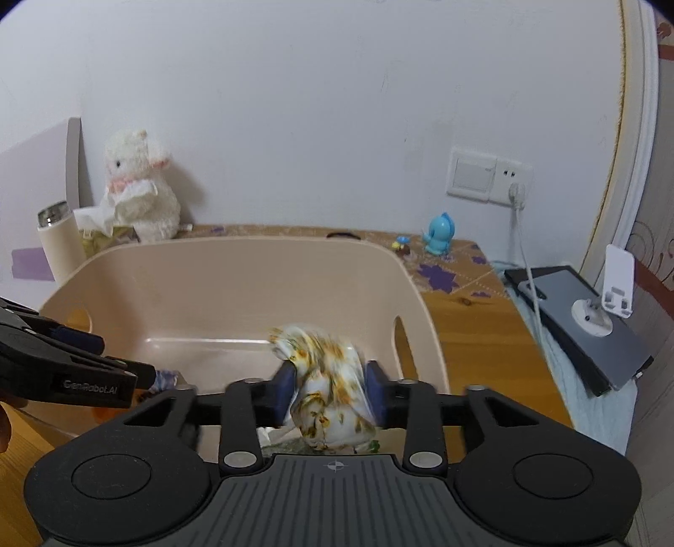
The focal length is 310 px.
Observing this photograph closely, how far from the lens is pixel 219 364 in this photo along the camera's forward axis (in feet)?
0.956

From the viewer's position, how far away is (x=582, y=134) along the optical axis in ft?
1.354

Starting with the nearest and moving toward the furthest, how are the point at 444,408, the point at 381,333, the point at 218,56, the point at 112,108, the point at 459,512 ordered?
the point at 459,512 < the point at 444,408 < the point at 381,333 < the point at 218,56 < the point at 112,108

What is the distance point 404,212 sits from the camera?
1.817ft

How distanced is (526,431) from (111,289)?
1.119 ft

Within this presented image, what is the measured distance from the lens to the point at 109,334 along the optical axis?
260 millimetres

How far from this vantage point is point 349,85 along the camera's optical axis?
43.0cm

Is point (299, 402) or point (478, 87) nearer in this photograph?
point (299, 402)

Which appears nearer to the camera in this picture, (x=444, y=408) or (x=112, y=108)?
(x=444, y=408)

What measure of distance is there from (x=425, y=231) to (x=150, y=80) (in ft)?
2.003

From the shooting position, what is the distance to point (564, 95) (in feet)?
1.239

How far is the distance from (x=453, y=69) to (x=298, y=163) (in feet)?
1.049

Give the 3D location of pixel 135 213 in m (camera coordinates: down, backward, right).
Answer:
(-0.138, -0.436, -0.333)

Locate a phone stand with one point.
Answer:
(607, 295)

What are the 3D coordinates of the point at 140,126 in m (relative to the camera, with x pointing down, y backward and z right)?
(-0.333, -0.465, -0.381)

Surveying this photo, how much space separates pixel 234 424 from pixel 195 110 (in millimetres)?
578

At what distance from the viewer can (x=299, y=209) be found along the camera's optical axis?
0.565 m

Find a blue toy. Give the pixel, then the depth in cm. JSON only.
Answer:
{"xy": [440, 234], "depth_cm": 48.4}

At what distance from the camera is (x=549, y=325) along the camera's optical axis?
435 millimetres
